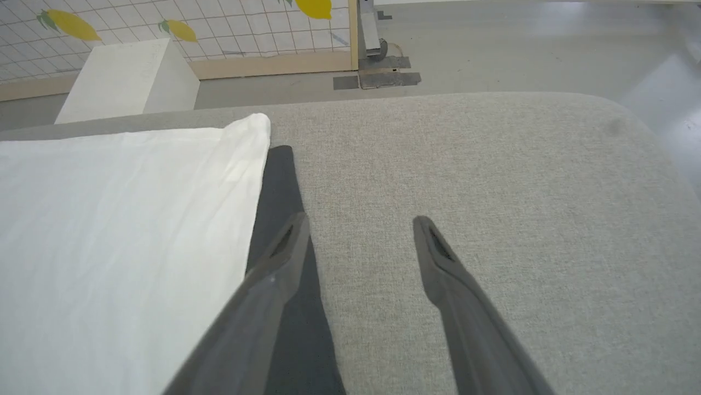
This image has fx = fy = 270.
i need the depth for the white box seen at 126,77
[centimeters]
61.0 cm
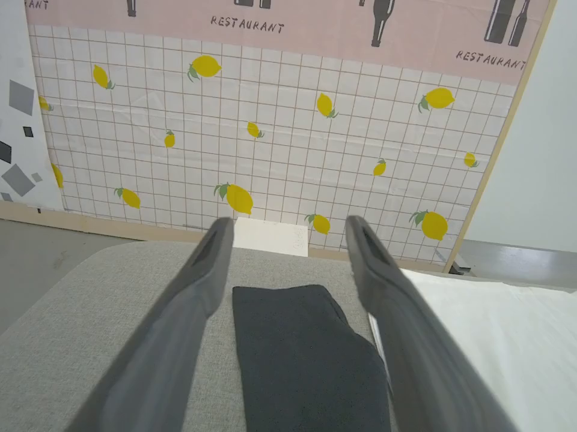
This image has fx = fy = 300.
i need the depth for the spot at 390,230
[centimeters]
91.2 cm
